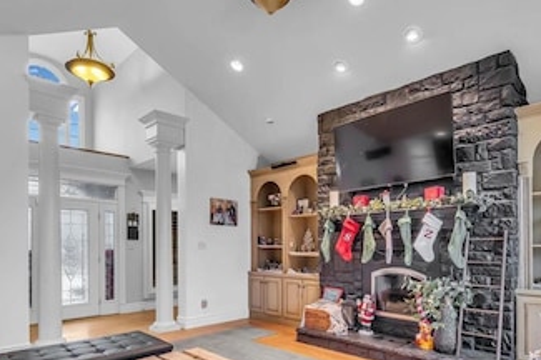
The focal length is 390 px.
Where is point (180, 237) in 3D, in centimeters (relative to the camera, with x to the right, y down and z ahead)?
(-128, 87, 556)

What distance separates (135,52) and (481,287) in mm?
6630

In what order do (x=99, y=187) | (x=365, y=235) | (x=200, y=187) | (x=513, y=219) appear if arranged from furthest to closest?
(x=99, y=187), (x=200, y=187), (x=365, y=235), (x=513, y=219)

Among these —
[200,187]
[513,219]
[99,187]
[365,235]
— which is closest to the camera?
[513,219]

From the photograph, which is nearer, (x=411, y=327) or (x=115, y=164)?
(x=411, y=327)

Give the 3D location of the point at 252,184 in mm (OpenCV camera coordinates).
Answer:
(-294, 136, 6513)

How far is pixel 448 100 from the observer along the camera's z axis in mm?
4112

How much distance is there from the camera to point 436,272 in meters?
4.00

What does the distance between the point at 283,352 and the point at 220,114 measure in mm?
3553

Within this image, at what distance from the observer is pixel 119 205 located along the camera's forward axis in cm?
703

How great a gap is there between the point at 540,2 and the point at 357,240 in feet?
9.33

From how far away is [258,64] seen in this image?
4863mm

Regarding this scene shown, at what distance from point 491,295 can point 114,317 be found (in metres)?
5.61

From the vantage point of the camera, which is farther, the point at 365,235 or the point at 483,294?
the point at 365,235

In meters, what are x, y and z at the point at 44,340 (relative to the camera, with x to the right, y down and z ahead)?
(-2.56, 1.85, 4.29)

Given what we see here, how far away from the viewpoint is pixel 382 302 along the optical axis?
4.47 m

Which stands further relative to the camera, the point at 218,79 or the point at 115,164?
the point at 115,164

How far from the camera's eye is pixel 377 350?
3.87 m

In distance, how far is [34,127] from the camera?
24.6 feet

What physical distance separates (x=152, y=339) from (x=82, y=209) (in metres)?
4.07

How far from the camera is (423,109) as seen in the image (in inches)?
169

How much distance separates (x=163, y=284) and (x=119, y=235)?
2.10 metres

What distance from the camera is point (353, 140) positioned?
4.90 m
